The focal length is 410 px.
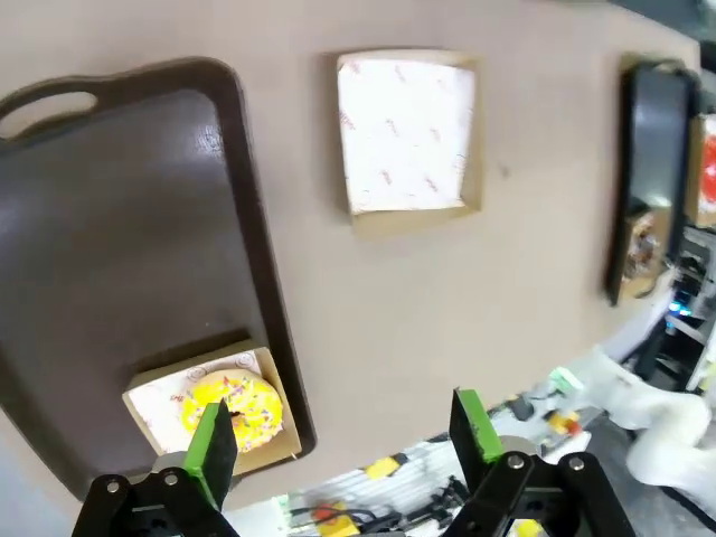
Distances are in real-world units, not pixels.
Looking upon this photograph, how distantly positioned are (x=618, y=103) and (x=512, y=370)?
40.8 centimetres

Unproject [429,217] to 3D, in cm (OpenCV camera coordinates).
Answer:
(7.1, -5.4, 36.2)

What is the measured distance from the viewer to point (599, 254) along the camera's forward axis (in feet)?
1.741

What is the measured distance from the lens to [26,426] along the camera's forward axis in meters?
0.281

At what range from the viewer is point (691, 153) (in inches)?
21.67

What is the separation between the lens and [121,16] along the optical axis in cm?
20.6

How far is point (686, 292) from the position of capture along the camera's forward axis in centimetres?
170.7

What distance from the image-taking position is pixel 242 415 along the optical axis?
33.8 cm

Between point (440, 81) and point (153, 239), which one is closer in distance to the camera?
point (153, 239)

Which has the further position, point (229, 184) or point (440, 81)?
point (440, 81)

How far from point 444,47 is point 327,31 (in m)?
0.110

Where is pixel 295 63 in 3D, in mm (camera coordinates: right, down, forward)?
(-41, -159, 272)

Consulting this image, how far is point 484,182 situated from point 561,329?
1.010ft

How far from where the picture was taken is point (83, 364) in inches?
11.30

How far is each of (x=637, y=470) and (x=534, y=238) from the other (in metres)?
0.619

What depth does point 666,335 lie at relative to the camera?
1891 millimetres

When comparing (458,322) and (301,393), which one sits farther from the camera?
(458,322)

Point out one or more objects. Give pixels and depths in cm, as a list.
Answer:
- boxed yellow donut [241,404]: 33.3 cm
